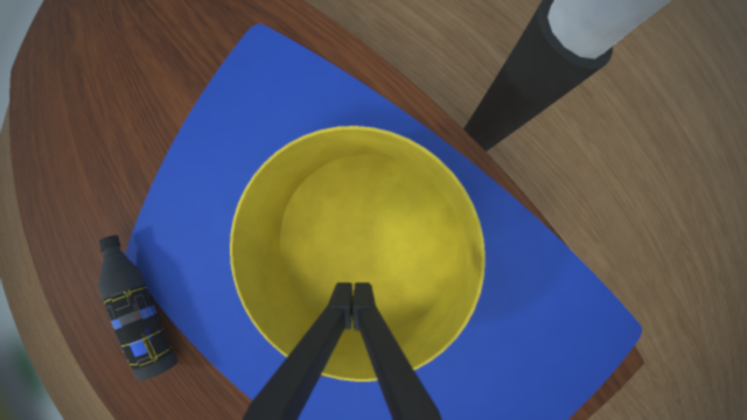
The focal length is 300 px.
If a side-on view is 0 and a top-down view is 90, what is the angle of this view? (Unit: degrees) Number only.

82

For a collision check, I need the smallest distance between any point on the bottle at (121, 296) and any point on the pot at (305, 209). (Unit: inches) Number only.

7.6

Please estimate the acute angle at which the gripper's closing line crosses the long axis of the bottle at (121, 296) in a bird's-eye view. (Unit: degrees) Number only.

69

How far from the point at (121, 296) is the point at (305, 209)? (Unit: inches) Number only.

10.0

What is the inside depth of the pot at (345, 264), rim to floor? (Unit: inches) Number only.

2.8

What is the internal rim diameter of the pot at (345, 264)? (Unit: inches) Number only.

6.8

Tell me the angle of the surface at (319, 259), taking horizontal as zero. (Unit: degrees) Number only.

0

